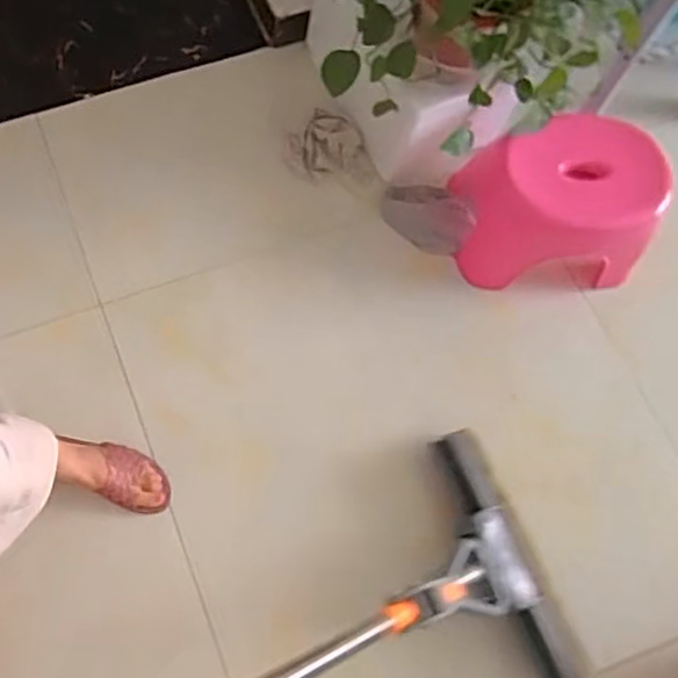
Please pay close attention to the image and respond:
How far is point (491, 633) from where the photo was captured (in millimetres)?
1072

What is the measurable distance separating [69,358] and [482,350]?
667 millimetres

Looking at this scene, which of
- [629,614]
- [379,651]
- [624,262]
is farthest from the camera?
[624,262]

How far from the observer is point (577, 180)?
1225 mm

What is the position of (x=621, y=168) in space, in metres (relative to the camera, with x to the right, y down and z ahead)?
(0.406, -0.255, 1.213)

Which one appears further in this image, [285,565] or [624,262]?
[624,262]

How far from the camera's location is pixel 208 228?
4.289 ft

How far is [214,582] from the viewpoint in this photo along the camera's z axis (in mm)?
1078

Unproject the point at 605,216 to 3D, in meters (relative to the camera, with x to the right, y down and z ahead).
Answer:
(0.386, -0.186, 1.222)

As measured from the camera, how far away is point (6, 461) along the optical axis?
0.66m

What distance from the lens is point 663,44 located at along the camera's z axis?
1232mm

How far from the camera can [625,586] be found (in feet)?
3.86

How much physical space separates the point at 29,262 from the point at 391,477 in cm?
68.8

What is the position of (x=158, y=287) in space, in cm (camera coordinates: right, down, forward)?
(-31.1, -9.0, 124.8)

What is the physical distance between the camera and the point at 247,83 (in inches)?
54.05

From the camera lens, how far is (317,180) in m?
1.36

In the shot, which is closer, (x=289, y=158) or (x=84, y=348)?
(x=84, y=348)

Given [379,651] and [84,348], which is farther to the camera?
[84,348]

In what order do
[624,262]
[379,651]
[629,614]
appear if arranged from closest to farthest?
[379,651] → [629,614] → [624,262]

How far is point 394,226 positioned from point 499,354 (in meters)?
0.28

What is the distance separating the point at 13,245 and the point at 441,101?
0.74m

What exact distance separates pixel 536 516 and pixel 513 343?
0.27 meters

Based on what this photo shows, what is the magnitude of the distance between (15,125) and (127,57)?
253mm
